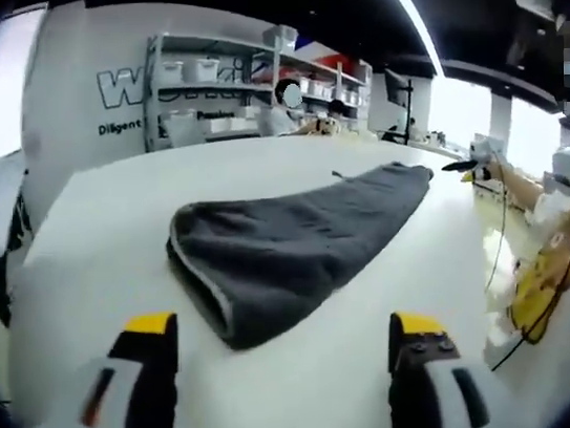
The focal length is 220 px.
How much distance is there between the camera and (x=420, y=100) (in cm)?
440.2

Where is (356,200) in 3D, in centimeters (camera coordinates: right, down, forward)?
(12.1, -2.2, 36.3)

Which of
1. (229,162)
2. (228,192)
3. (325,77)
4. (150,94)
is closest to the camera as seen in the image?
(228,192)

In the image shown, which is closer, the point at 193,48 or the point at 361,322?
the point at 361,322

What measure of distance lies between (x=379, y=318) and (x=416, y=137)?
411.8 cm

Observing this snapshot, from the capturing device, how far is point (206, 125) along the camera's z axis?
2.23 m

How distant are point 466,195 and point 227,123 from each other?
2.37 metres

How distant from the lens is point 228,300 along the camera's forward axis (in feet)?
0.43

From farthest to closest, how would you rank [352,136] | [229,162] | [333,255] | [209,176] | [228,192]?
[352,136], [229,162], [209,176], [228,192], [333,255]

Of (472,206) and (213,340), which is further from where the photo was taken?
(472,206)

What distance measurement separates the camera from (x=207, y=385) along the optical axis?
0.10 metres

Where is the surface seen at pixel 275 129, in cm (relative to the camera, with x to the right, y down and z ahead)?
(-8.4, -71.4, 177.6)

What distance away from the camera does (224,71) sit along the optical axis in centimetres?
248.4

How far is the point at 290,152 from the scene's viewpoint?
82.0cm

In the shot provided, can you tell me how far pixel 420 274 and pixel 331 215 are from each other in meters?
0.14

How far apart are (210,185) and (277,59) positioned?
2.63m

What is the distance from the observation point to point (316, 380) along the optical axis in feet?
0.37

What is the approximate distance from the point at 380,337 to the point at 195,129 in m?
1.83

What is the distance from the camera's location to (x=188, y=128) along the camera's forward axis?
149.1 cm

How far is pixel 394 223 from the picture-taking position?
297mm

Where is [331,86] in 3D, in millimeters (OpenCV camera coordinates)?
(804, -2277, 3412)

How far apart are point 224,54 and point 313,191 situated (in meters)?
2.98
